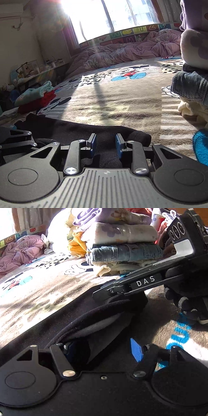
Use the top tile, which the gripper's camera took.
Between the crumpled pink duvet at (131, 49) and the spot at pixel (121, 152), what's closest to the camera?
Between the crumpled pink duvet at (131, 49) and the spot at pixel (121, 152), the one more in the foreground is the spot at pixel (121, 152).
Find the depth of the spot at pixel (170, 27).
In this image, the depth of the spot at pixel (170, 27) is roughly 4 ft.
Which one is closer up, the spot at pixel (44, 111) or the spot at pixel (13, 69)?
Measured from the camera, the closer of the spot at pixel (44, 111) and the spot at pixel (13, 69) is the spot at pixel (44, 111).
